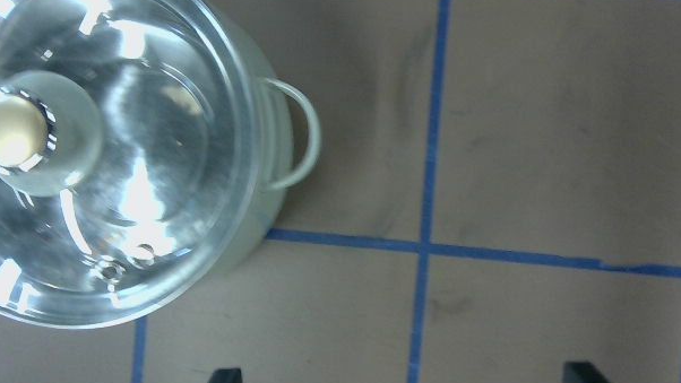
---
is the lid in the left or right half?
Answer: left
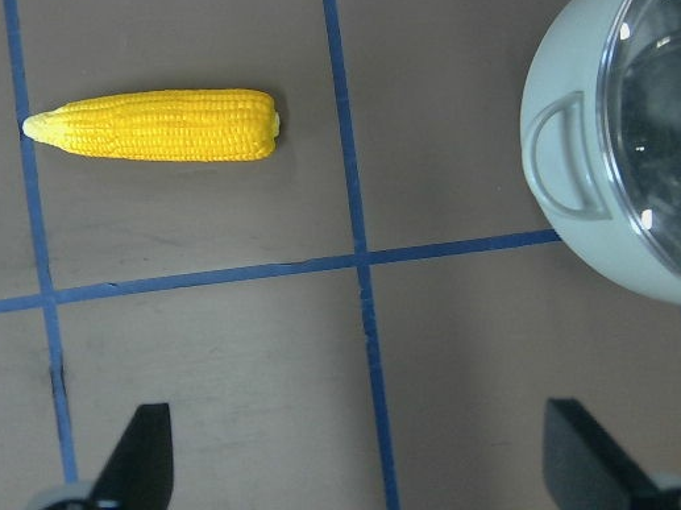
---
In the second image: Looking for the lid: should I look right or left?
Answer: right
